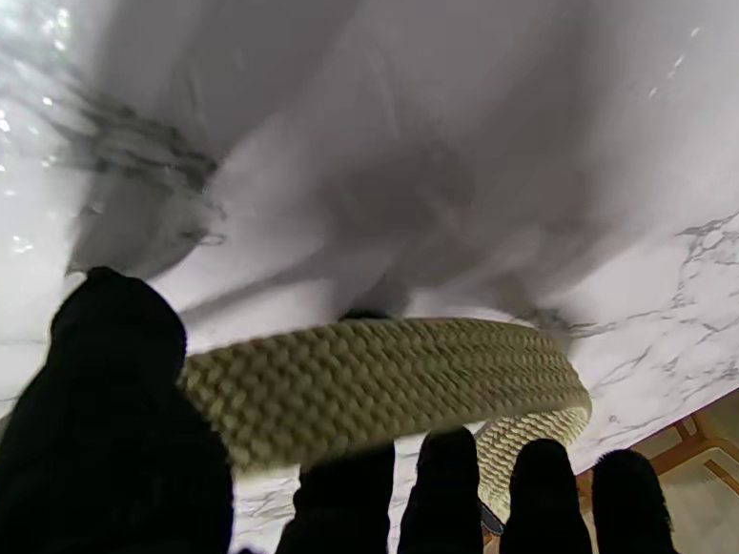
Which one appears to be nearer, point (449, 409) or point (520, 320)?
point (449, 409)

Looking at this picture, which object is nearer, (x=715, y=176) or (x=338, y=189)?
(x=338, y=189)

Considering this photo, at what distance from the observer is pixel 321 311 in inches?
5.72

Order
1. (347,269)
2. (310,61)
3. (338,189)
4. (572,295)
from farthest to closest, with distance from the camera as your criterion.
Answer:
(572,295) → (347,269) → (338,189) → (310,61)

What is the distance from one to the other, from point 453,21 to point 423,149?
0.085 ft

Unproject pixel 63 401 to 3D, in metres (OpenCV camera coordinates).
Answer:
(-0.037, 0.015, 0.067)

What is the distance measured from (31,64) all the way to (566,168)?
107mm

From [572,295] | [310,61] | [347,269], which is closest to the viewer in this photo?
[310,61]

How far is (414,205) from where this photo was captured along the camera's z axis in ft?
0.407

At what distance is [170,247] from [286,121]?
0.037 m

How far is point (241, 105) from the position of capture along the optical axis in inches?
3.76

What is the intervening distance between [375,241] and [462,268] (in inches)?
1.27

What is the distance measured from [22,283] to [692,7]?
145 mm

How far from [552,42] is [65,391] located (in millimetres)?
100

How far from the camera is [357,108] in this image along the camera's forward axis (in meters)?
0.101

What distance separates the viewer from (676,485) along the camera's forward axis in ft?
1.823

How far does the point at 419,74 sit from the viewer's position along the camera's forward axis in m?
0.099

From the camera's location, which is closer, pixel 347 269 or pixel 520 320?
pixel 347 269

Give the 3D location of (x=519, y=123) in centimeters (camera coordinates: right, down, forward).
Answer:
(3.3, -3.3, 11.4)

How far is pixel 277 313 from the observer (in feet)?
0.462

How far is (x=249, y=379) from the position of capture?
0.105m

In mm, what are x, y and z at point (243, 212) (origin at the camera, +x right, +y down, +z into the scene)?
(-25, -13, 113)

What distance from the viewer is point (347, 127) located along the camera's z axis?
4.09 inches
